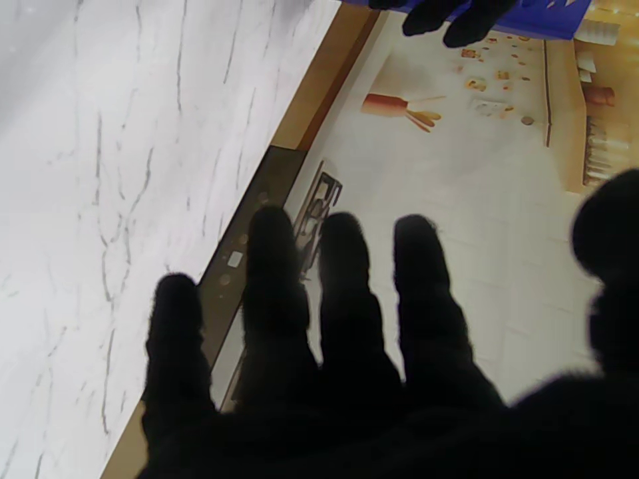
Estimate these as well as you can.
Prompt: Which one is more in the foreground, the point at <420, 137> or the point at <566, 319>?
Response: The point at <566, 319>

Prompt: How far off is the point at <358, 189> from whoever took this picture?
Response: ~27.7 inches

Prompt: how far away is the point at <361, 132> from the camera in this shot
Response: ~29.4 inches

Prompt: what depth is the point at <316, 179> at
Response: ~27.4 inches

Prompt: What's the range from the camera to the point at <471, 209>?
Response: ~27.6 inches

